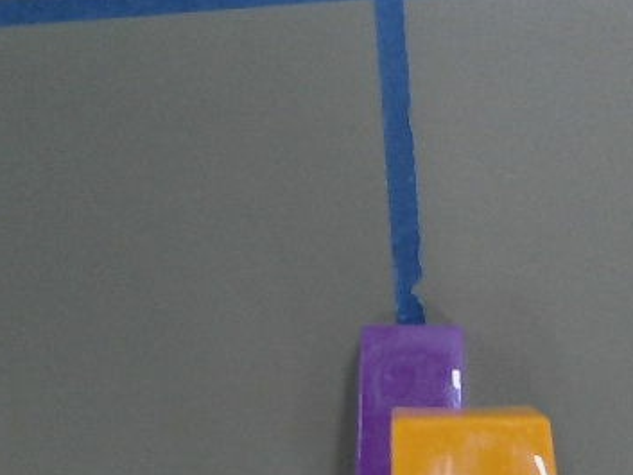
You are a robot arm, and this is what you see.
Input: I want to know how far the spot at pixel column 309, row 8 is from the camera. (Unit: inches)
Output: 11.1
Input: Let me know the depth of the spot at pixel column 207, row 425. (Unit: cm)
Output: 27.3
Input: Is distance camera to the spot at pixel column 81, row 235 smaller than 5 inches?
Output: No.
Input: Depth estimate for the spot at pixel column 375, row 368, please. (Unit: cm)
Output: 24.4
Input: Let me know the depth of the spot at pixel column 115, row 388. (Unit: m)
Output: 0.278
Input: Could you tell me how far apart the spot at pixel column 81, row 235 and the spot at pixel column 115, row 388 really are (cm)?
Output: 5.1
